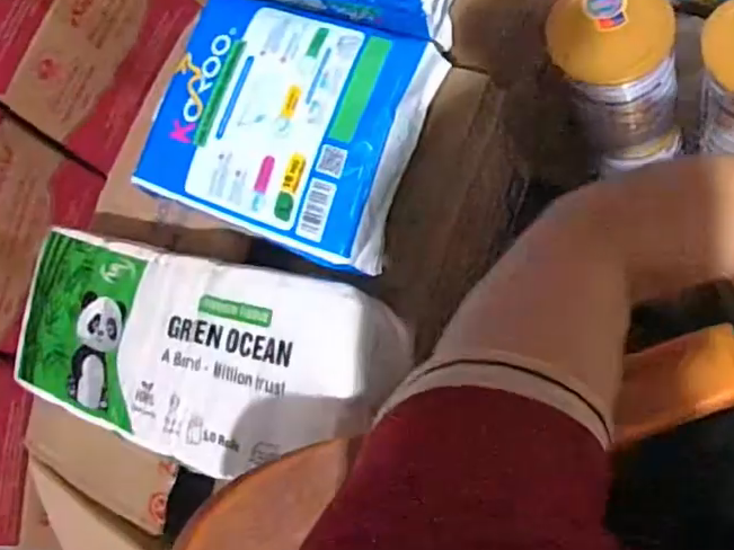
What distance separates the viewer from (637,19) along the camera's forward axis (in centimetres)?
61.0

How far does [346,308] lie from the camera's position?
51.5 cm

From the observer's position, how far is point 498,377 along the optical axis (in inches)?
9.03

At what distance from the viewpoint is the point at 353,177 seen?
502 mm

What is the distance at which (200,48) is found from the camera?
550mm

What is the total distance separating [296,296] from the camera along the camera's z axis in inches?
21.07

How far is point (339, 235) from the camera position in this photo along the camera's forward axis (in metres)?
0.506

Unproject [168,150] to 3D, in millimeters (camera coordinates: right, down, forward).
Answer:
(-167, -89, 544)

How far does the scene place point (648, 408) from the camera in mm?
378

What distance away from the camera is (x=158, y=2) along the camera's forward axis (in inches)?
37.66
